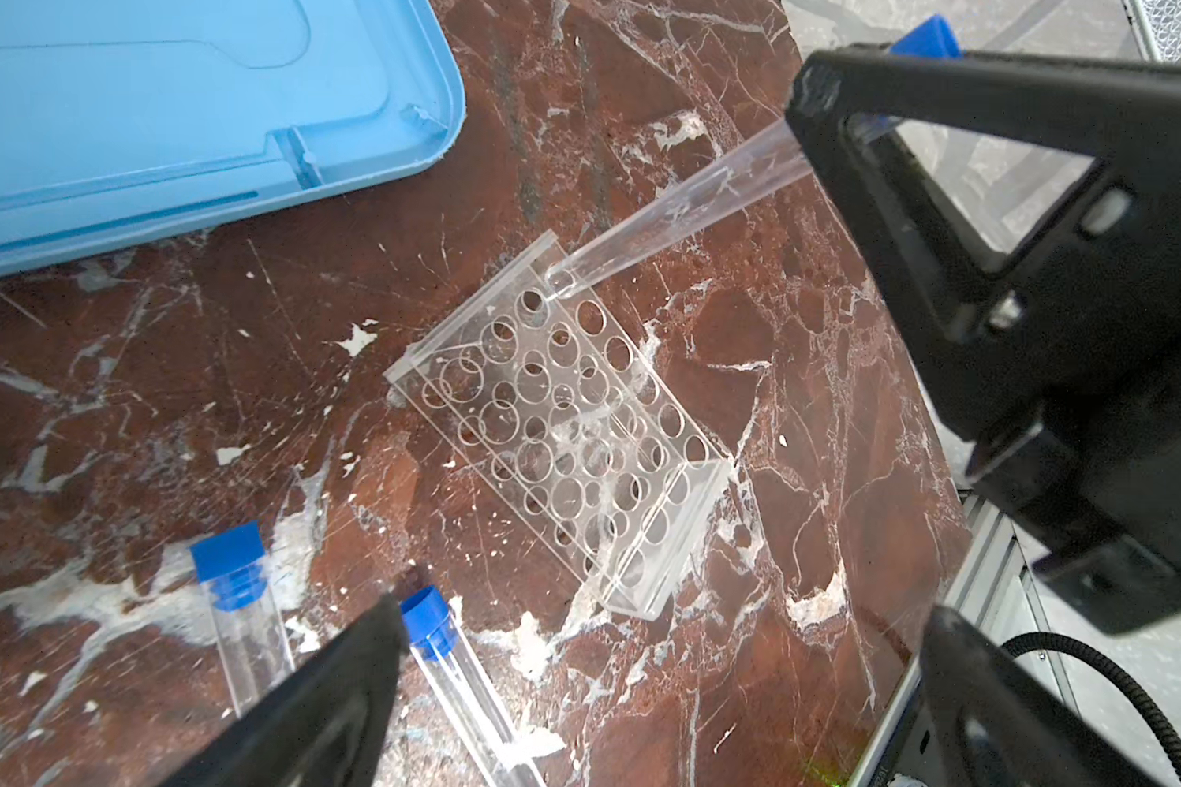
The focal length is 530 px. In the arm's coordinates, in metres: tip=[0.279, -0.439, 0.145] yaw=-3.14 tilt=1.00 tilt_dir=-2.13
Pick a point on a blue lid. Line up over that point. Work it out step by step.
Blue lid: at (110, 70)
Spot straight below the gripper: (426, 589)
Offset right in the picture ≈ -0.113 m
Offset up in the picture ≈ 0.143 m
Picture right, in the arm's axes = (cos(yaw), sin(yaw)) = (cos(-3.14), sin(-3.14)) = (-1.000, -0.002)
Picture up, in the arm's axes = (-sin(yaw), cos(yaw)) = (0.002, -1.000)
Move = offset right × picture right + offset up × picture up = -0.113 × (-1.000, -0.002) + 0.143 × (0.002, -1.000) = (0.113, -0.143) m
New position = tip + move = (0.279, -0.439) + (0.113, -0.143) = (0.392, -0.582) m
Length of the move = √(0.113² + (-0.143)²) = 0.182 m
Already lined up (within 0.02 m)? 0.182 ≥ 0.02, so no
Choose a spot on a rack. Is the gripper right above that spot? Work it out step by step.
Rack: at (559, 421)
Spot straight below the gripper: (426, 589)
Offset right in the picture ≈ 0.051 m
Offset up in the picture ≈ 0.061 m
Picture right, in the arm's axes = (cos(yaw), sin(yaw)) = (cos(-3.14), sin(-3.14)) = (-1.000, -0.002)
Picture up, in the arm's axes = (-sin(yaw), cos(yaw)) = (0.002, -1.000)
Move = offset right × picture right + offset up × picture up = 0.051 × (-1.000, -0.002) + 0.061 × (0.002, -1.000) = (-0.051, -0.061) m
New position = tip + move = (0.279, -0.439) + (-0.051, -0.061) = (0.228, -0.500) m
Length of the move = √((-0.051)² + (-0.061)²) = 0.080 m
Lined up (within 0.02 m)? 0.080 ≥ 0.02, so no
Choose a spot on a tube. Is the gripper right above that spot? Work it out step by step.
Tube: at (691, 192)
Spot straight below the gripper: (426, 589)
Offset right in the picture ≈ 0.027 m
Offset up in the picture ≈ 0.106 m
Picture right, in the arm's axes = (cos(yaw), sin(yaw)) = (cos(-3.14), sin(-3.14)) = (-1.000, -0.002)
Picture up, in the arm's axes = (-sin(yaw), cos(yaw)) = (0.002, -1.000)
Move = offset right × picture right + offset up × picture up = 0.027 × (-1.000, -0.002) + 0.106 × (0.002, -1.000) = (-0.027, -0.106) m
New position = tip + move = (0.279, -0.439) + (-0.027, -0.106) = (0.252, -0.545) m
Length of the move = √((-0.027)² + (-0.106)²) = 0.109 m
Lined up (within 0.02 m)? 0.109 ≥ 0.02, so no
